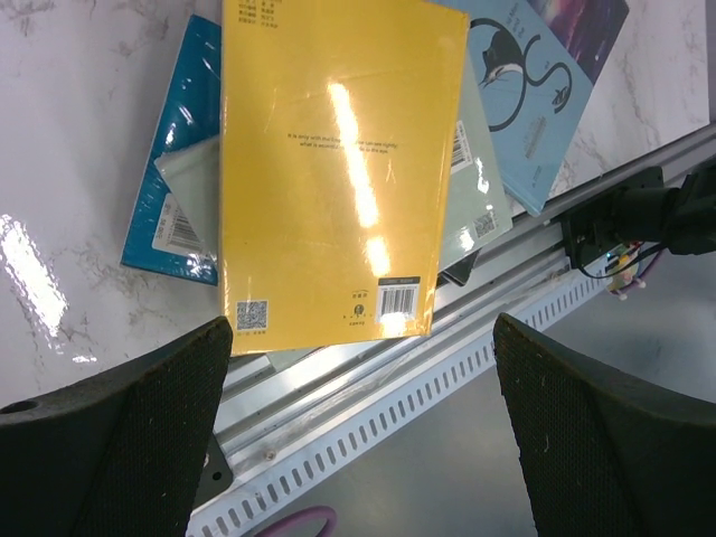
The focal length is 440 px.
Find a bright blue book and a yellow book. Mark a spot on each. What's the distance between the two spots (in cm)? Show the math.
Bright blue book: pixel (162, 245), depth ≈ 26.2 cm
Yellow book: pixel (341, 90), depth ≈ 25.0 cm
Gap across the image ≈ 14.0 cm
Depth gap = 26.2 − 25.0 = 1.2 cm
Straight-line distance = √(gap across the image² + depth gap²) = √(14.0² + 1.2²) = 14.1 cm
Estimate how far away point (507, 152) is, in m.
0.393
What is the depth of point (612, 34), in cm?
46.6
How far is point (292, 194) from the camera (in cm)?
25.4
